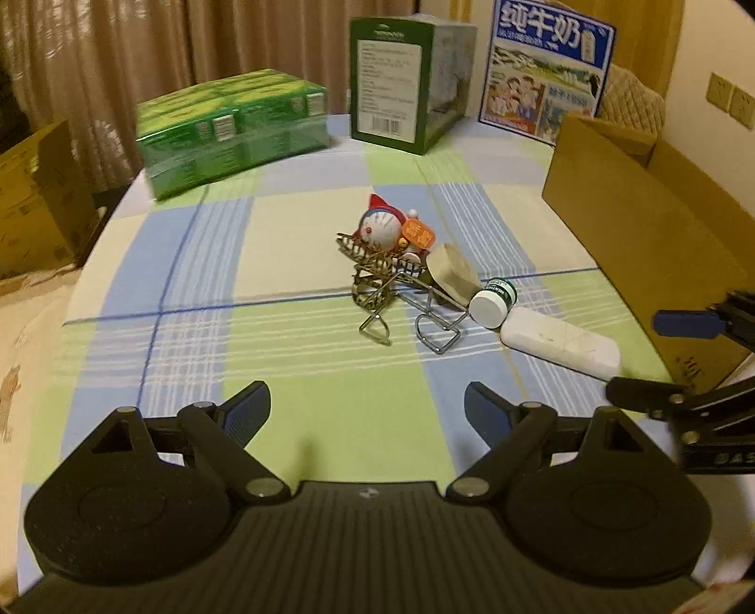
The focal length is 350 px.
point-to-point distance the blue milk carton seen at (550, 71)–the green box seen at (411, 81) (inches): 12
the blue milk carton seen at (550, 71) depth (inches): 19
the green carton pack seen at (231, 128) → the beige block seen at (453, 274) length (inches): 13
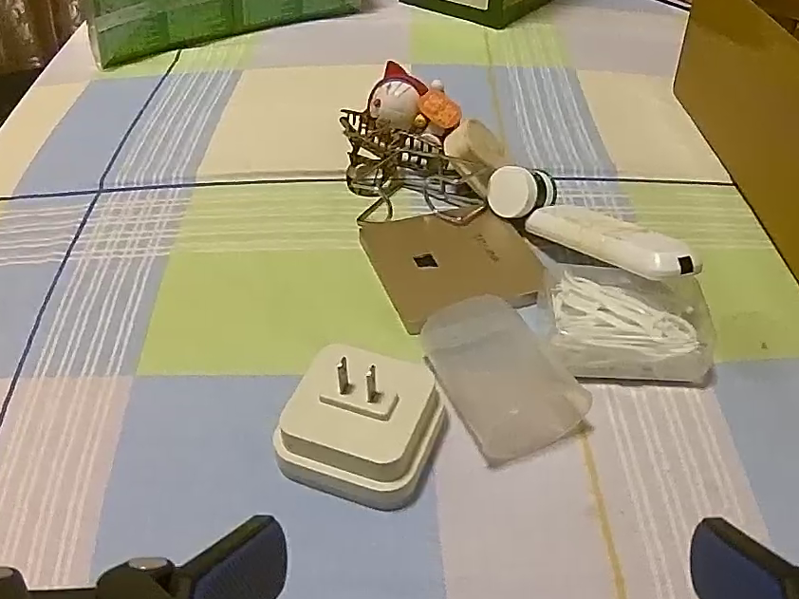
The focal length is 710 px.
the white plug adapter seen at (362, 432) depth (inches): 11
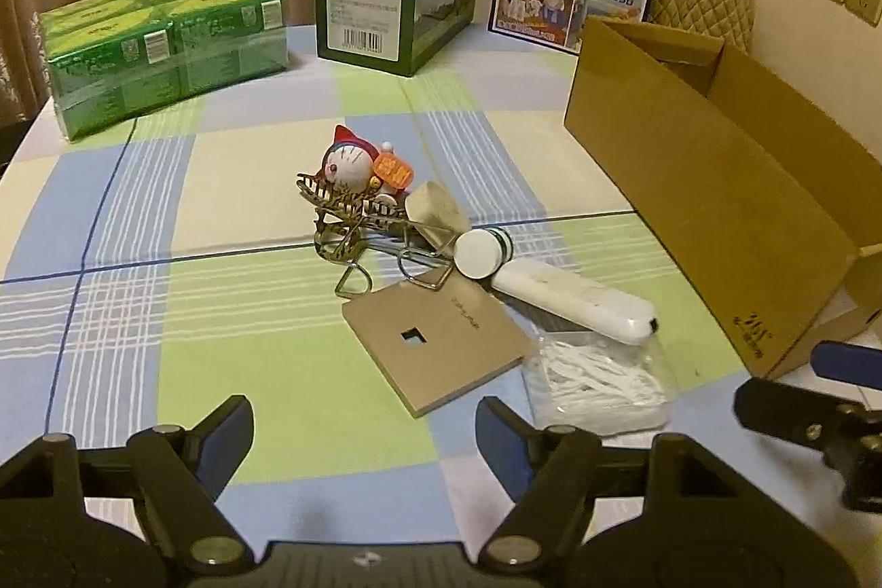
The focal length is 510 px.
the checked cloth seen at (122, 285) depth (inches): 13
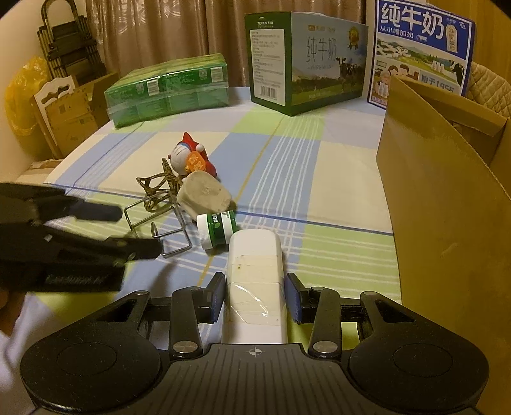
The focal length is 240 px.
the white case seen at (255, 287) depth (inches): 5
